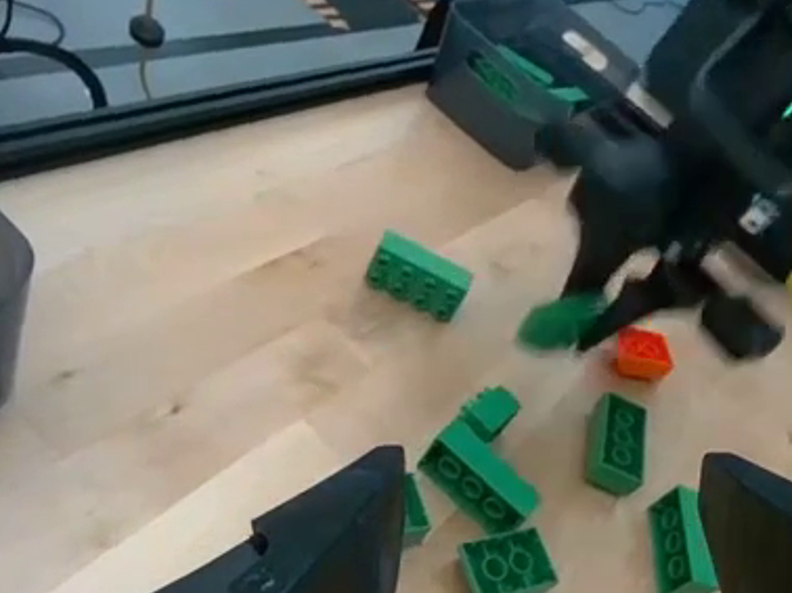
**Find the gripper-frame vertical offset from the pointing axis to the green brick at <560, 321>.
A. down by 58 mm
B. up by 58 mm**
A

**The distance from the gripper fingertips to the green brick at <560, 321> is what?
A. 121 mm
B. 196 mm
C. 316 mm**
C

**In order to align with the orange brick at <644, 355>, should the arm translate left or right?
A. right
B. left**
A

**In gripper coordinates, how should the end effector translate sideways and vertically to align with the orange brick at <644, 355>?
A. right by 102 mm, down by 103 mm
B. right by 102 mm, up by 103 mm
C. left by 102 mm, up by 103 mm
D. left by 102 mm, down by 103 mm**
A

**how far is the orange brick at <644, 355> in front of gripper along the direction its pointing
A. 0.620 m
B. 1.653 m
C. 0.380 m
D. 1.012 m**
C

